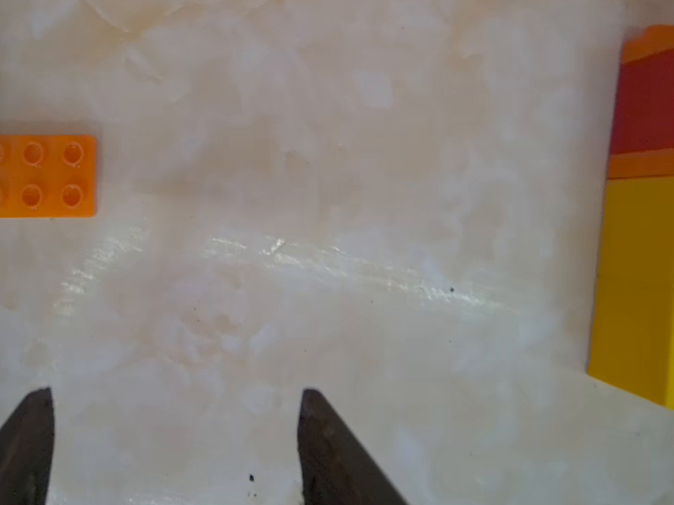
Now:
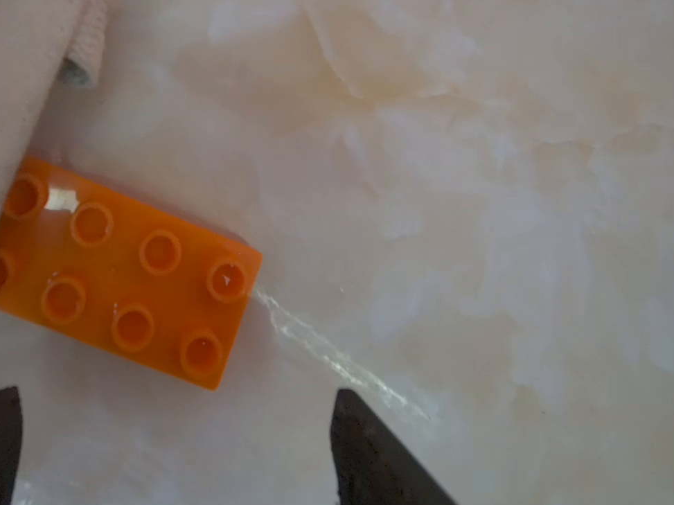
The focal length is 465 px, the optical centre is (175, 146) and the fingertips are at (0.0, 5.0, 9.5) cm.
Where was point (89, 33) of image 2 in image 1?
out of view
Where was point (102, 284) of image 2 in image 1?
[7, 180]
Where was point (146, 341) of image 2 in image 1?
[40, 201]
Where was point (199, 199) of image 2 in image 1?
[56, 123]
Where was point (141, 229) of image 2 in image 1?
[19, 146]
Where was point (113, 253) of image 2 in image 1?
[8, 163]
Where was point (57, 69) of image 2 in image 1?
out of view
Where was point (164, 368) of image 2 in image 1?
[57, 214]
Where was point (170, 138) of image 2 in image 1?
[29, 98]
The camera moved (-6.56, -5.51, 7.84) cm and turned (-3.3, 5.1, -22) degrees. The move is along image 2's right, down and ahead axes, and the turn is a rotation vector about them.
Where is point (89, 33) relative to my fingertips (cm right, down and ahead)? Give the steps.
In image 1: out of view, so can't triangulate
Estimated depth ≈ 8.9 cm
Right of the camera ≈ -1.7 cm
Down from the camera ≈ -2.0 cm
Offset = (right, down, depth) - fingertips = (-1.7, -2.0, 8.9) - (0.0, 5.0, 9.5) = (-1.7, -7.0, -0.6) cm
Is that point where the fingertips would close? no
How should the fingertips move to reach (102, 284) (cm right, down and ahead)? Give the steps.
In image 1: (7, 180)
Lens distortion: small
With the camera's turn undone = (7, 180) rotated by (3.3, -5.1, 22) degrees = (-36, 79)
Parallax in y = 79 - 284 = -205 px
Pixels from centre = 79 - 146 = -67 px
Depth = (focal length × move down - pixels from centre × move ahead) / parallax = (465 × (-5.51) - (-67) × 7.84) / (-205) = (-2562.15 - (-525.28)) / (-205) = -2036.87 / (-205) = 9.9 cm
Right of the camera ≈ -1.6 cm
Down from the camera ≈ 2.8 cm
Offset = (right, down, depth) - fingertips = (-1.6, 2.8, 9.9) - (0.0, 5.0, 9.5) = (-1.6, -2.2, 0.4) cm
Is that point where the fingertips would close? no
